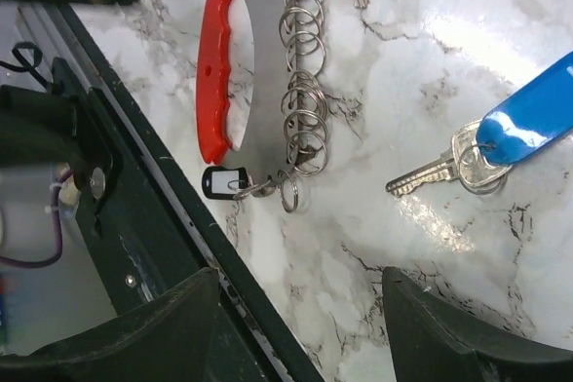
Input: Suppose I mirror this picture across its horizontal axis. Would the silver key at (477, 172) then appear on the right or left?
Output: right
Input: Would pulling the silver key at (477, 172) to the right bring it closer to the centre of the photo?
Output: no
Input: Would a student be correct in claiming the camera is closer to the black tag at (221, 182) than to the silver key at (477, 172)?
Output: no
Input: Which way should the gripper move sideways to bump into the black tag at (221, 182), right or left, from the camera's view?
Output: left
